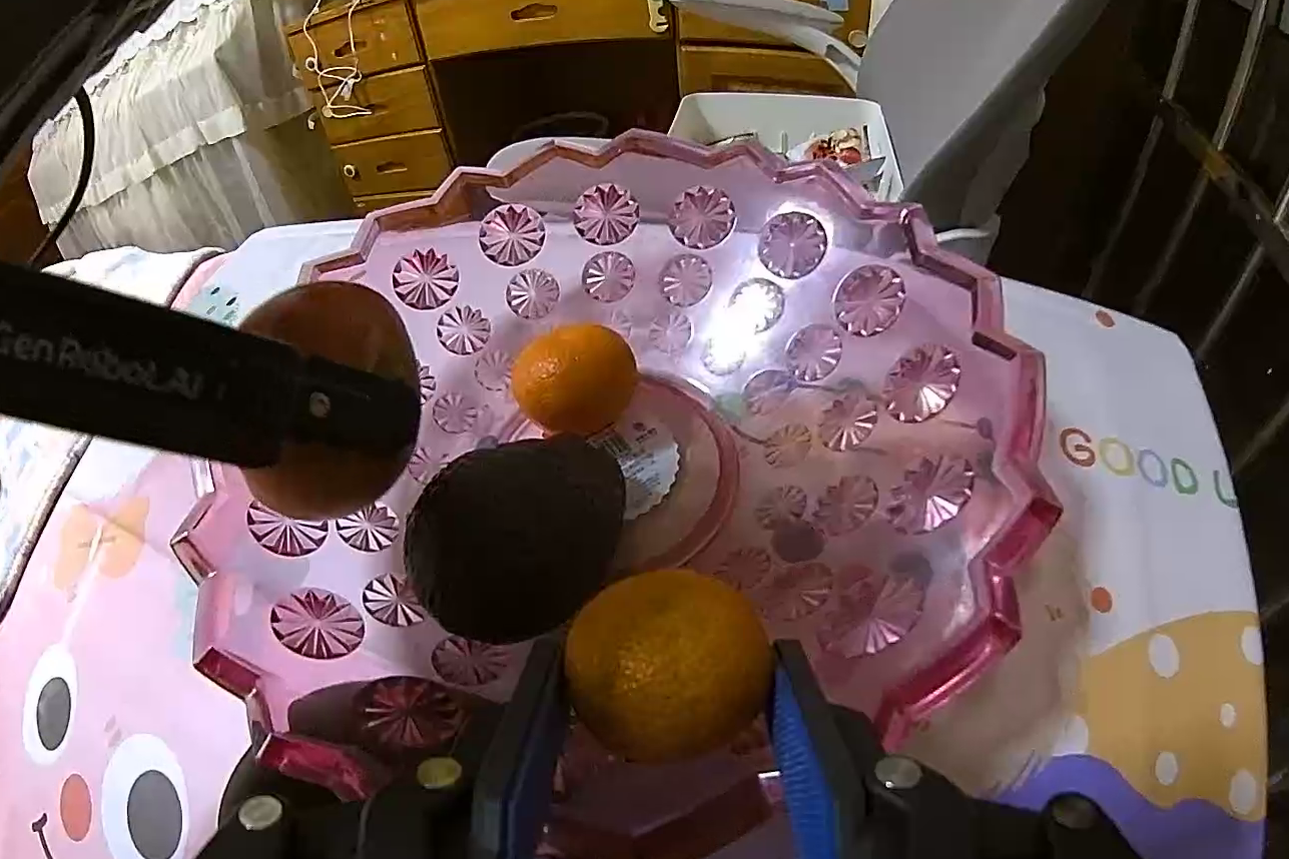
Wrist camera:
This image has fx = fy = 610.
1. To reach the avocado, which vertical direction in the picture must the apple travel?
Down
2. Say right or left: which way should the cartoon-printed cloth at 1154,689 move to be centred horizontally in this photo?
Left
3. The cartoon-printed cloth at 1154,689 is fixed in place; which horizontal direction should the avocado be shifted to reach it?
Right
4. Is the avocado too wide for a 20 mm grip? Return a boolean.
True
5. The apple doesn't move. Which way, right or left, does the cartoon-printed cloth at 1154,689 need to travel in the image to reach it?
Left
